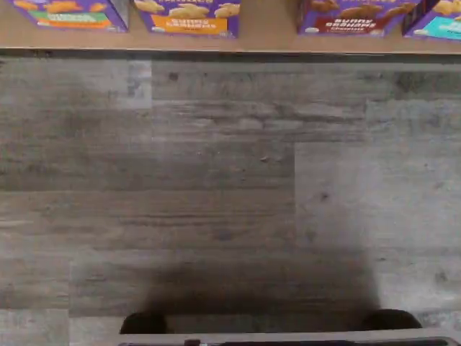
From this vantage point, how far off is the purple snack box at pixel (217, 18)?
23.8 in
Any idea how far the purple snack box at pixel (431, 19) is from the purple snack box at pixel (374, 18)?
3.4 in
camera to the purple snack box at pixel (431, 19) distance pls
24.6 in
